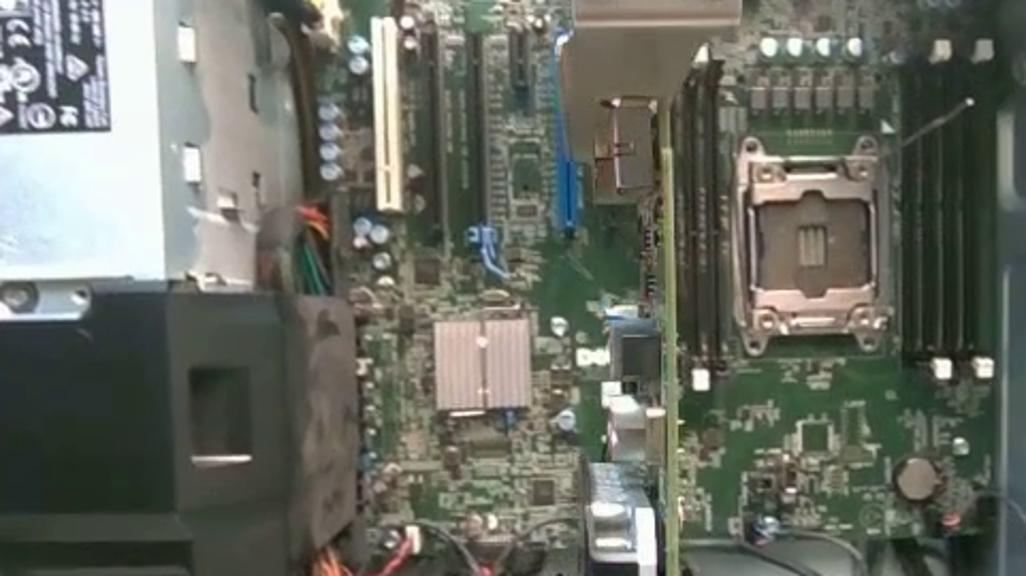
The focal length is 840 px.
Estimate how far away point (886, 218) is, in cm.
40.0
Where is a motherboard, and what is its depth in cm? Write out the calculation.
Position in the image: (832, 126)
Edge pixels: (332, 244), (990, 207)
Size in pixels = sqrt((990 - 332)**2 + (244 - 207)**2) = 659 px
Real size ~ 31.1 cm
Distance = focal length * real size / size in pixels = 840 * 31.1 / 659 = 39.6 cm
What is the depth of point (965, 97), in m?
0.40
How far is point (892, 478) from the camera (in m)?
0.41
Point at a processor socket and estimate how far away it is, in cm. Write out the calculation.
Position in the image: (809, 227)
Edge pixels: (808, 157), (812, 337)
Size in pixels = sqrt((812 - 808)**2 + (337 - 157)**2) = 180 px
Real size ~ 8.5 cm
Distance = focal length * real size / size in pixels = 840 * 8.5 / 180 = 39.7 cm
